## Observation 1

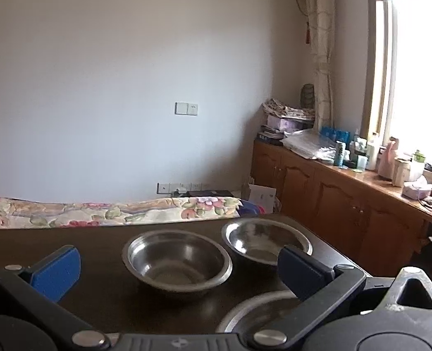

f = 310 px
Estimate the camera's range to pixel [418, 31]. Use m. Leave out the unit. 1.40
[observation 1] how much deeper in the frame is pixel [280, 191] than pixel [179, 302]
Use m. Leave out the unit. 1.68
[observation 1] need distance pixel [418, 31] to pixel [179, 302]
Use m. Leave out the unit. 1.94
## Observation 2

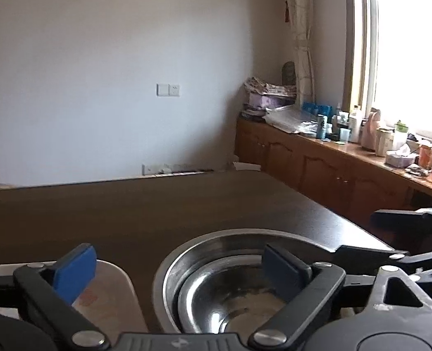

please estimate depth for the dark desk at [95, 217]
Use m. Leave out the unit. 0.36
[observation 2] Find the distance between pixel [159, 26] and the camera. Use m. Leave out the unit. 1.85
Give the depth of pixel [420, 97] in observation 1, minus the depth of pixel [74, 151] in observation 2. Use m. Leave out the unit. -0.41
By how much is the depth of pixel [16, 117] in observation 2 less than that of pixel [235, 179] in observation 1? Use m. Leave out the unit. 0.66
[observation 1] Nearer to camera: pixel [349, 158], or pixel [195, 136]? pixel [349, 158]
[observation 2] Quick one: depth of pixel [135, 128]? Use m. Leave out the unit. 2.01
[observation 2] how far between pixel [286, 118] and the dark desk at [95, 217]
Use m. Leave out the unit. 1.67
